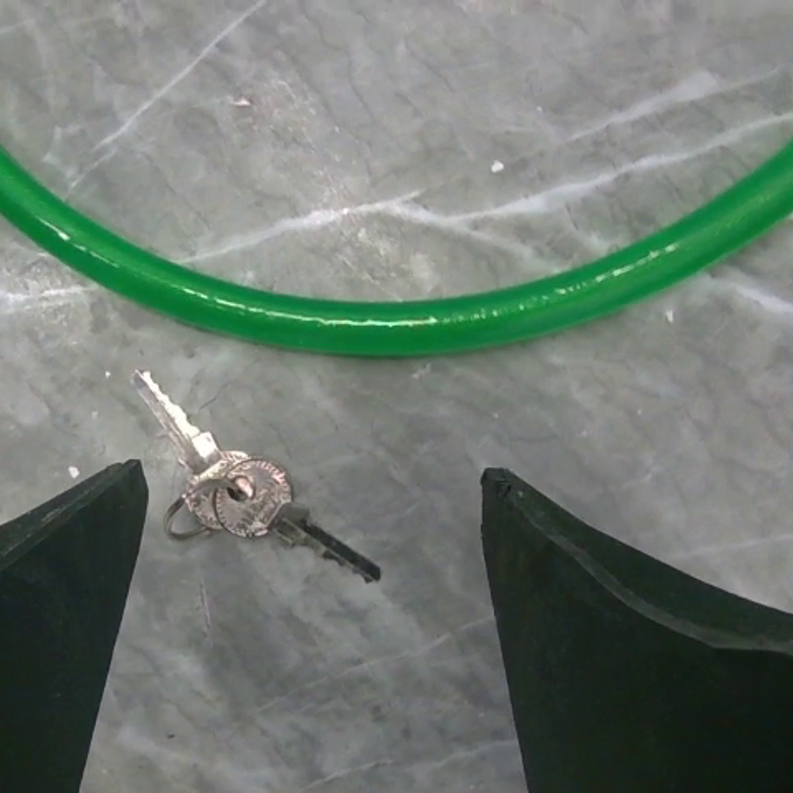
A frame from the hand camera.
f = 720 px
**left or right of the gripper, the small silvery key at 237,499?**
left

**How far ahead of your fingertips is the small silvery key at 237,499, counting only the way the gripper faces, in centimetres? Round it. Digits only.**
1

